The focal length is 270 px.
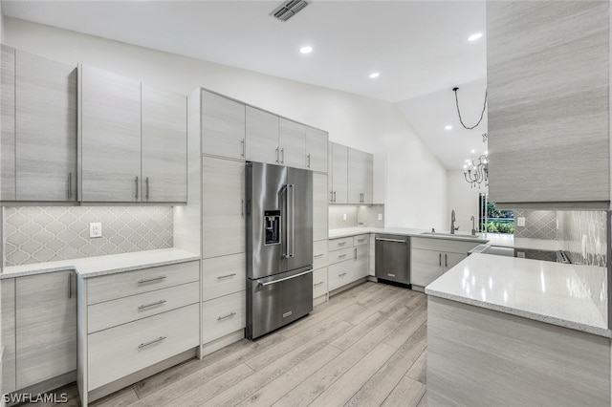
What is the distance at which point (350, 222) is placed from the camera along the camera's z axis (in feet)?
16.3

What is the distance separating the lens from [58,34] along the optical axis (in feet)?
7.22

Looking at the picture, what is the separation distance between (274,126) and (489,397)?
2759mm

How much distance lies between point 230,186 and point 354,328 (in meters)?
2.01

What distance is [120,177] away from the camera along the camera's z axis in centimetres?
219

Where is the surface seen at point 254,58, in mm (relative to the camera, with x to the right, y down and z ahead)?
(-591, -1673, 3084)

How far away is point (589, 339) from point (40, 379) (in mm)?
3166

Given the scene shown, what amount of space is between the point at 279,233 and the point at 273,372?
1.26 m

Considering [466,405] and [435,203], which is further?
[435,203]

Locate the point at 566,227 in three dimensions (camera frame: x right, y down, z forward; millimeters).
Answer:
(2124, 199, 2176)

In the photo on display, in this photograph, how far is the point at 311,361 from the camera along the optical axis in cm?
232

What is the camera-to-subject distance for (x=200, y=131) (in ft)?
7.82

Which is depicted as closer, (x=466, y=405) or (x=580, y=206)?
(x=580, y=206)

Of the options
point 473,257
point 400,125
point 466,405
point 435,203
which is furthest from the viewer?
point 435,203

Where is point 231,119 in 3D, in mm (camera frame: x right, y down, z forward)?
(-719, -812, 2592)

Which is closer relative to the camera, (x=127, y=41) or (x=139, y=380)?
(x=139, y=380)

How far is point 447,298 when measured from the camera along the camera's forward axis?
1397mm

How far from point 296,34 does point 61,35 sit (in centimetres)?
202

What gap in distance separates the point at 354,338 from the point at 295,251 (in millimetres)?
1074

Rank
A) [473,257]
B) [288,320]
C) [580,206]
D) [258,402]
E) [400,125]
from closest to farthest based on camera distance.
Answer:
1. [580,206]
2. [258,402]
3. [473,257]
4. [288,320]
5. [400,125]

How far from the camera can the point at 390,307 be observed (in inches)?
137

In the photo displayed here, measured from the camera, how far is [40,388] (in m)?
1.90

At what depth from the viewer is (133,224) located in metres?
2.52
